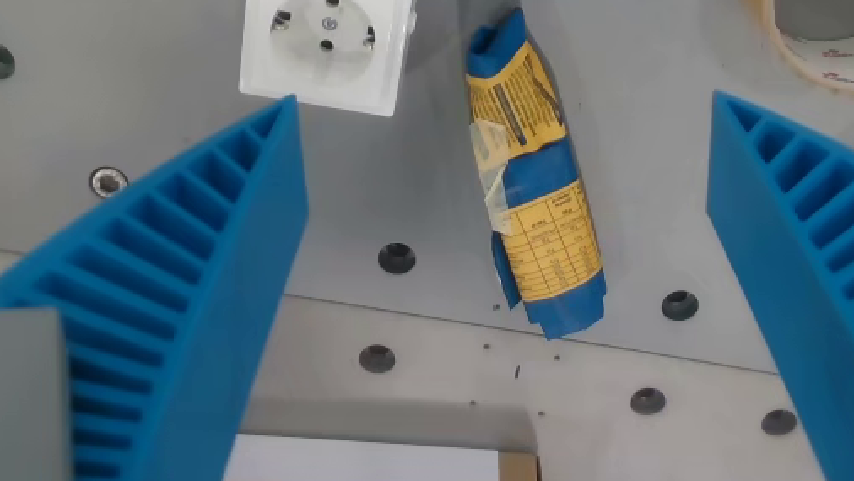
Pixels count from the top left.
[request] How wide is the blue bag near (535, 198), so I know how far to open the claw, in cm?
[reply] 4.2 centimetres
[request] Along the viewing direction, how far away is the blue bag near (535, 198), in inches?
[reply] 17.4 inches
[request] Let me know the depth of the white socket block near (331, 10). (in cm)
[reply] 39.8 centimetres
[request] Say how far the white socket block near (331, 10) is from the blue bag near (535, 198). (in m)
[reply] 0.120 metres
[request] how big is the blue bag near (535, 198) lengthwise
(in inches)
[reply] 5.9 inches
